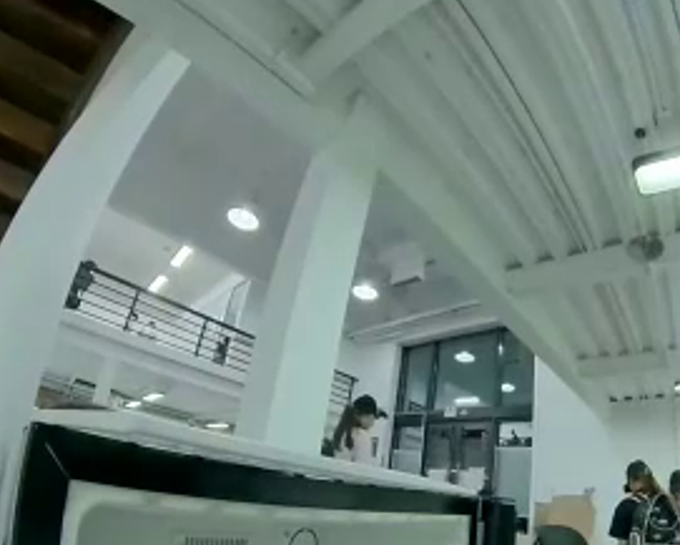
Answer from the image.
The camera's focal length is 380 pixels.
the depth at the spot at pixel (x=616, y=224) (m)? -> 1.98 m
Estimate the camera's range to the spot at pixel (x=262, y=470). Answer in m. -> 0.21 m
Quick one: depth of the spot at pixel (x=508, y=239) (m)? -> 2.41 m
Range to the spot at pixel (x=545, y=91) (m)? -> 1.55 m
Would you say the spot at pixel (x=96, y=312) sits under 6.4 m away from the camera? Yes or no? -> yes
